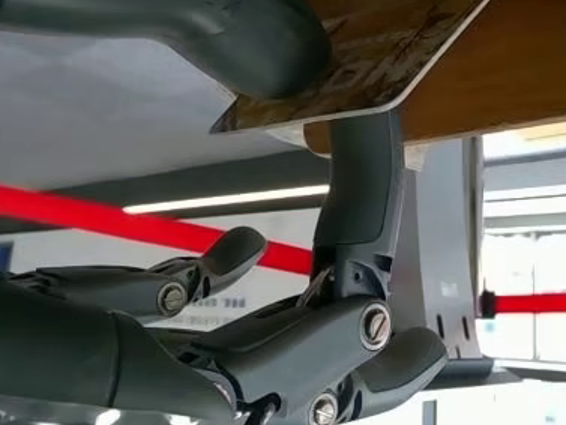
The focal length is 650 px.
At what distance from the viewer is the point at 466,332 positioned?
1.323m

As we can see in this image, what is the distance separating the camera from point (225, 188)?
392.3cm

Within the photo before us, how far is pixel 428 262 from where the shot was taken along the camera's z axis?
1.270m

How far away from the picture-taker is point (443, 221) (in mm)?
1356

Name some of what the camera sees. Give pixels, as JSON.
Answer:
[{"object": "worn key card", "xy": [371, 56]}]
